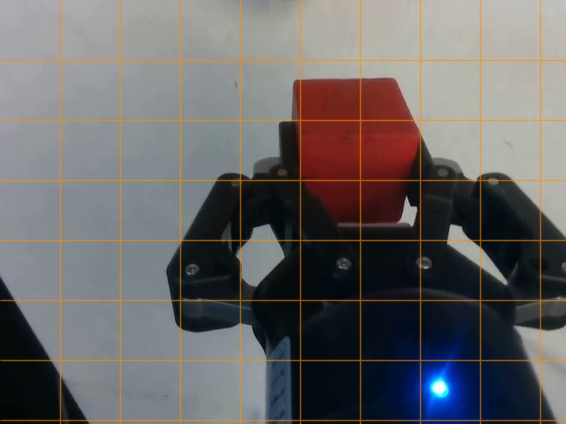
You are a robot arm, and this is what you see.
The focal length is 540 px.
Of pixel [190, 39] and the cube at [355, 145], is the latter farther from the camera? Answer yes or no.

no

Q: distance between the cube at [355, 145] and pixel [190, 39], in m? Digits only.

0.300

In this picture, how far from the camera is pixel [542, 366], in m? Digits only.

0.700

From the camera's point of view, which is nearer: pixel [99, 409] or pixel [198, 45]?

pixel [198, 45]

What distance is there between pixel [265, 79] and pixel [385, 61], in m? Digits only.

0.102

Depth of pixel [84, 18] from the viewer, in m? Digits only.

0.429

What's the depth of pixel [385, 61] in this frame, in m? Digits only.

0.456

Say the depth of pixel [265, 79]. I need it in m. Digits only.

0.463

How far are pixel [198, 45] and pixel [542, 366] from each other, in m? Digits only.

0.581

